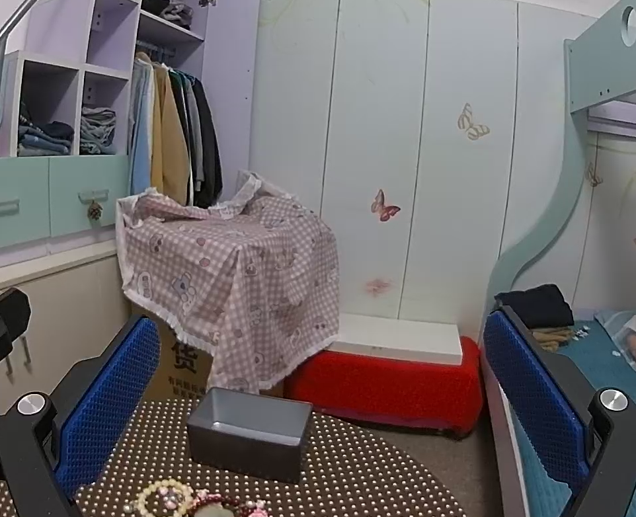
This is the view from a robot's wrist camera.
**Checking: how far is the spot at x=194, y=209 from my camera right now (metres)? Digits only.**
1.43

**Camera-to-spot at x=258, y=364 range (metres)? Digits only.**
1.22

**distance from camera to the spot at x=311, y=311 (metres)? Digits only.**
1.56

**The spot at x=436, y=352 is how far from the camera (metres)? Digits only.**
1.49

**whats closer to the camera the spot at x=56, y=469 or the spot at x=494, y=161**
spot at x=56, y=469

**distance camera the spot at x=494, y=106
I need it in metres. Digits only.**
1.50

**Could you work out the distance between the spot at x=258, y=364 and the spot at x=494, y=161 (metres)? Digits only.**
1.20

